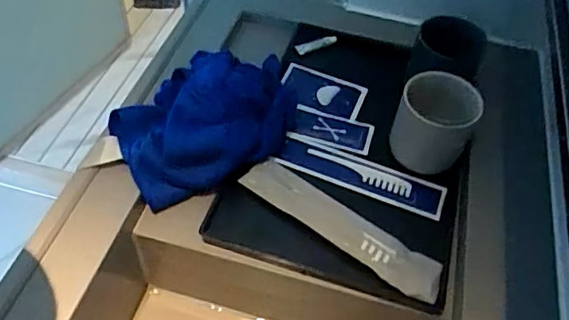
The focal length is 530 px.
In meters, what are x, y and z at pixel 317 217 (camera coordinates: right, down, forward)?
(0.033, 0.058, 0.529)

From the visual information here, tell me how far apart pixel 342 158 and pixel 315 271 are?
5.72 inches

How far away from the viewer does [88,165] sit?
53.0cm

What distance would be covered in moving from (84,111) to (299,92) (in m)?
1.19

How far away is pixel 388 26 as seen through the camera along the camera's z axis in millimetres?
733

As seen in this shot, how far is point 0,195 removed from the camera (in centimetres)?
139.8

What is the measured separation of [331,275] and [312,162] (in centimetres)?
13.6

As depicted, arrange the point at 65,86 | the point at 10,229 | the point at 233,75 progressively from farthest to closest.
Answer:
the point at 65,86 → the point at 10,229 → the point at 233,75

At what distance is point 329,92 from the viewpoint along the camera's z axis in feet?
2.09

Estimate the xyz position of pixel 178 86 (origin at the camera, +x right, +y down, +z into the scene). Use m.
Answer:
(-0.114, -0.079, 0.566)

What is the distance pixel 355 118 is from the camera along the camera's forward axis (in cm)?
62.2

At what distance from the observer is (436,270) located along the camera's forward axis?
0.49 meters

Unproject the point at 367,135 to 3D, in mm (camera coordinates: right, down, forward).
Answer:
(96, -28, 610)

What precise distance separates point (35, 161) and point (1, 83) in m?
0.38

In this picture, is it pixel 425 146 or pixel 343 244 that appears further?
pixel 425 146

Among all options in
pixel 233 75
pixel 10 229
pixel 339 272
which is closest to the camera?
pixel 339 272

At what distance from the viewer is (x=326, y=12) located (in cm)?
73.4

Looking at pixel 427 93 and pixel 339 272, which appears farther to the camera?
pixel 427 93

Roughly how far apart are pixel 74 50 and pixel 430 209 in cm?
150.6

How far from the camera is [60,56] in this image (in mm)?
1716

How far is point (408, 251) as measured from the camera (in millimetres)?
508

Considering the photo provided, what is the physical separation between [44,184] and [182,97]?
1052mm

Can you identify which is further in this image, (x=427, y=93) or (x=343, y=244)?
(x=427, y=93)
